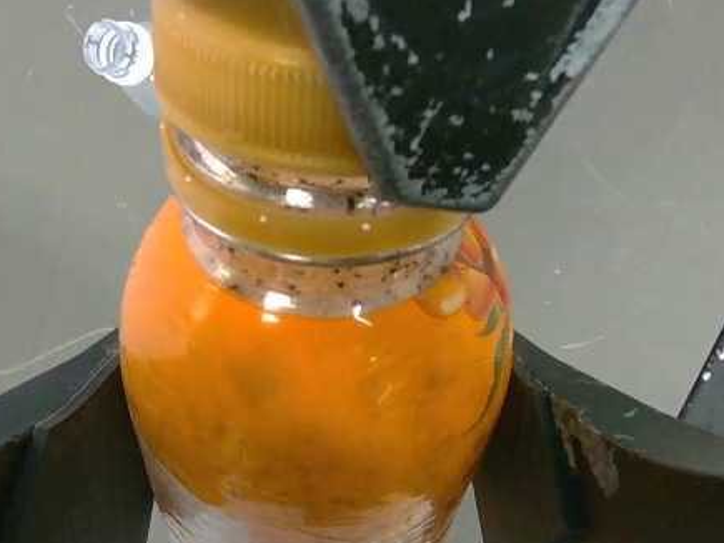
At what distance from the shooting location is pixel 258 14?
0.194 feet

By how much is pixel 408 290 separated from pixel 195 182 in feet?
0.095

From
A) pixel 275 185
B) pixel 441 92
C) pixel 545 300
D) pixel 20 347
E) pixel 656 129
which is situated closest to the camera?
pixel 441 92

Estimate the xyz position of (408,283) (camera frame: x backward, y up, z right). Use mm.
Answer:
(-81, -1, 6)

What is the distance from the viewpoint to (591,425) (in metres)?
0.080

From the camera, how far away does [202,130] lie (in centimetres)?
6.4

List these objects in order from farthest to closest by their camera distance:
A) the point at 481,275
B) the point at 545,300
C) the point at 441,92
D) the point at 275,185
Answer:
the point at 545,300 → the point at 481,275 → the point at 275,185 → the point at 441,92

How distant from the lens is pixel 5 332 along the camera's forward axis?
64.1 centimetres

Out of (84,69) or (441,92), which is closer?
(441,92)

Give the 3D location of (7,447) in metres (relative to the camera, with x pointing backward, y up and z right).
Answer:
(-0.070, -0.019, -0.039)

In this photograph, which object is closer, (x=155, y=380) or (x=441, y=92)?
(x=441, y=92)

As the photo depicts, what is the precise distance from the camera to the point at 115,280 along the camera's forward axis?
582 millimetres

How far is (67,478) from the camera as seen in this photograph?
8.3cm

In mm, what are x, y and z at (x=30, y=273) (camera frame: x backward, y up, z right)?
(-619, -3, -328)

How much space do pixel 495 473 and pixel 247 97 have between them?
78mm

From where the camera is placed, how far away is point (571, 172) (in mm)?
439

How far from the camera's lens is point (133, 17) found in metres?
0.542

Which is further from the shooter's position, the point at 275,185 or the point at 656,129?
the point at 656,129

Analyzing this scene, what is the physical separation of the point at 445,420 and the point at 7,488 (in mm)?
54

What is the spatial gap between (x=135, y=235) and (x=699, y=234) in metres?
0.439

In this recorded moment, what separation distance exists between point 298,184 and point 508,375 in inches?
1.95

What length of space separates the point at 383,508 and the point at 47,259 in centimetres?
60.3

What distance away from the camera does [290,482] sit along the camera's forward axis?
0.285ft
